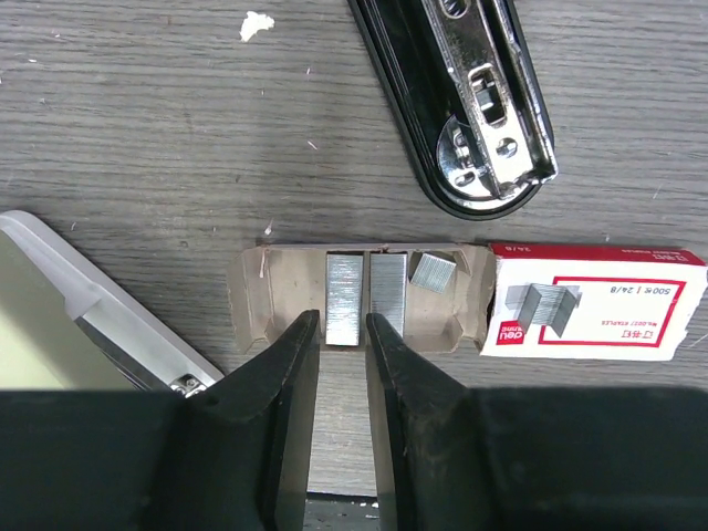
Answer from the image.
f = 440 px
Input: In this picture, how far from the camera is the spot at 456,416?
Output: 4.1 centimetres.
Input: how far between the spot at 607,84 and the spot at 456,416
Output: 13.1 centimetres.
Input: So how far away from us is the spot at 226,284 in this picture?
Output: 16.0 centimetres.
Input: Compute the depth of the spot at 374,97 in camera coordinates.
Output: 13.3 centimetres.
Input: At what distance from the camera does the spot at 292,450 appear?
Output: 8.4 centimetres.
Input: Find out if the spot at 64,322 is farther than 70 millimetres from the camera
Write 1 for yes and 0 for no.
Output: 1
